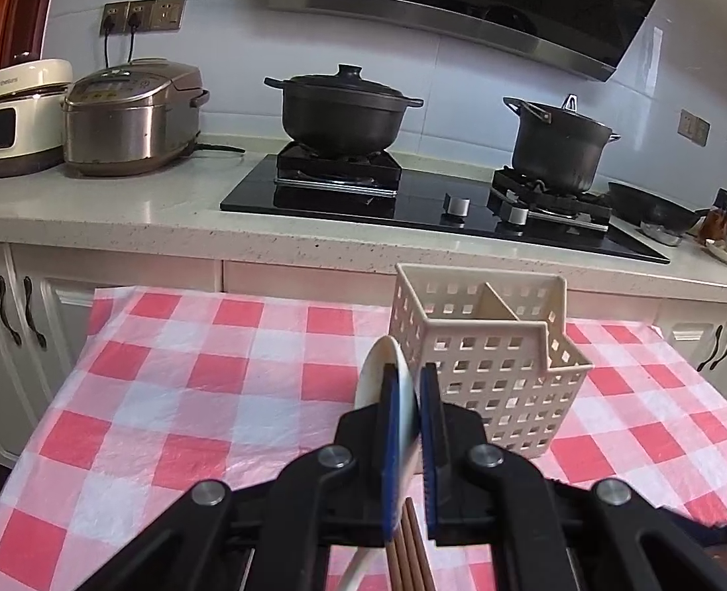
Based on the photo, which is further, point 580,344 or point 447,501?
point 580,344

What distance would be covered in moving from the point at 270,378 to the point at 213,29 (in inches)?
35.71

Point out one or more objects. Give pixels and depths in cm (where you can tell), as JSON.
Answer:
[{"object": "white spoon", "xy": [378, 369]}, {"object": "checked cloth", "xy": [201, 372], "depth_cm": 38.2}]

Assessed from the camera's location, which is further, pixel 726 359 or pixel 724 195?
pixel 724 195

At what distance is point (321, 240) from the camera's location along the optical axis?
479mm

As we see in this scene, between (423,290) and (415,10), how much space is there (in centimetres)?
78.5

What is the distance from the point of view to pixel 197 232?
46.1 centimetres

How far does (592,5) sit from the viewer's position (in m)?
0.678

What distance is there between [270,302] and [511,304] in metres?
0.310

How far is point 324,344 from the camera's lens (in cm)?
45.3

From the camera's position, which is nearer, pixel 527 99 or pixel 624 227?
pixel 624 227

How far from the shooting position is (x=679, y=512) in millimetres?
246

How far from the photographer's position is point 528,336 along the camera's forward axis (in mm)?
247

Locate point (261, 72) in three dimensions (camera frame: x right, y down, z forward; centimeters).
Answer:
(-26.9, -54.7, 89.2)

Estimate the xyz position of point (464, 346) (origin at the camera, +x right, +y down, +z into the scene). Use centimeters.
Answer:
(6.2, 3.2, 24.7)

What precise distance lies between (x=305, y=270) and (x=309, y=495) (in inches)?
17.67

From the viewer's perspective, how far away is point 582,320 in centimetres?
57.9

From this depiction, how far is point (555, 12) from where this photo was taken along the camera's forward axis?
2.350 feet
